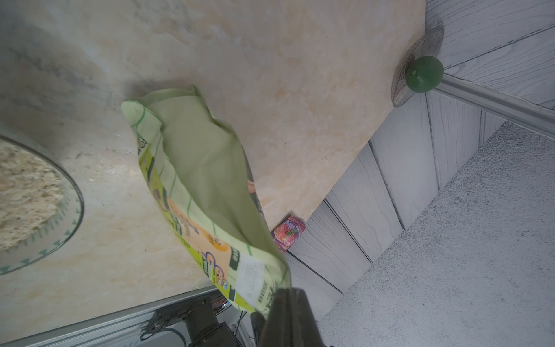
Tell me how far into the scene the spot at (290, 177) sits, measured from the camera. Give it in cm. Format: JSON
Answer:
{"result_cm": 41.5}
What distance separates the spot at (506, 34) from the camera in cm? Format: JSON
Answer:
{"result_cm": 33.0}
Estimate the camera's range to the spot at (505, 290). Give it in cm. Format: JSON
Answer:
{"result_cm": 44.0}
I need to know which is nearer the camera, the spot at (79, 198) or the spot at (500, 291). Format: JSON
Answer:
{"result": "spot at (79, 198)"}
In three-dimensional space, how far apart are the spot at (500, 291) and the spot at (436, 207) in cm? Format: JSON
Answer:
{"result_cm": 20.8}
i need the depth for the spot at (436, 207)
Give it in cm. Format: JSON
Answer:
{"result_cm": 51.8}
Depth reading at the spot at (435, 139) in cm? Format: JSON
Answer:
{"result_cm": 50.2}
